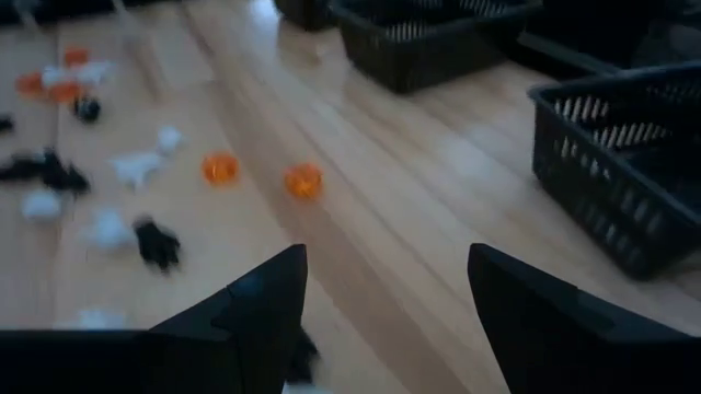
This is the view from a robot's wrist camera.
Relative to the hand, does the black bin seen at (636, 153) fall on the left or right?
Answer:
Right
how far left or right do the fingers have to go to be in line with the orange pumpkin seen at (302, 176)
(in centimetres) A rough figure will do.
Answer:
Left by 4cm
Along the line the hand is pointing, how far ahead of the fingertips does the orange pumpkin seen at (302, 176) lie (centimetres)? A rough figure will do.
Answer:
Roughly 11cm
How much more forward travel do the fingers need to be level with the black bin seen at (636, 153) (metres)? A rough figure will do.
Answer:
Roughly 0.13m
